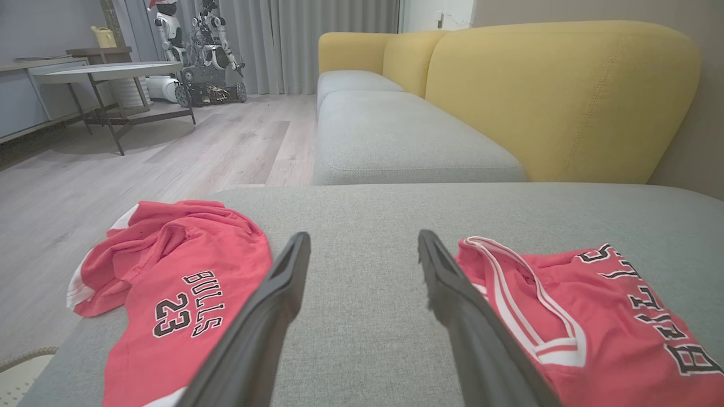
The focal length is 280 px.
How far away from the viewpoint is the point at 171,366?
0.679ft

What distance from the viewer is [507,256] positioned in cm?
27.3

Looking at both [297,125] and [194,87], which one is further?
[194,87]

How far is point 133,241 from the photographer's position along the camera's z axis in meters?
0.307

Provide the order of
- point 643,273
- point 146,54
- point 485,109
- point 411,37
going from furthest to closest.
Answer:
point 146,54 → point 411,37 → point 485,109 → point 643,273

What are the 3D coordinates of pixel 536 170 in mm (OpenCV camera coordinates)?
(485, -125, 763)

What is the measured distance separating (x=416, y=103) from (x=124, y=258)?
120.8cm

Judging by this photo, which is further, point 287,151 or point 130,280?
point 287,151

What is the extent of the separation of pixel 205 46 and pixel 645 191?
3639 millimetres

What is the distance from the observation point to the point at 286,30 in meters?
3.214

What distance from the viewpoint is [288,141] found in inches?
74.93

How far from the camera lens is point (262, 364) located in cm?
6.2

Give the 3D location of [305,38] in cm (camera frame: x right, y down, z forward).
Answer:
(-68.8, -213.7, 328.4)

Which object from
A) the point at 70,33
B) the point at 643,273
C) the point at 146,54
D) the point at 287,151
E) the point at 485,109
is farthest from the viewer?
the point at 146,54

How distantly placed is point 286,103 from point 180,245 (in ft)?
9.982

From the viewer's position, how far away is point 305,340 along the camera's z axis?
24.4cm

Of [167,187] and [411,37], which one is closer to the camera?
[167,187]

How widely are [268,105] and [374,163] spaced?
267.7cm

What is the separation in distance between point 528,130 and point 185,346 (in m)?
0.910

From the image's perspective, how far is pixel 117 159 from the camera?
156.5 cm

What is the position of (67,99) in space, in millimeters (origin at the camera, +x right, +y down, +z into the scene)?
(-2090, -826, 1829)

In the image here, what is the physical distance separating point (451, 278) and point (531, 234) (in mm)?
352

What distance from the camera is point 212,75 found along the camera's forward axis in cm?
286.4
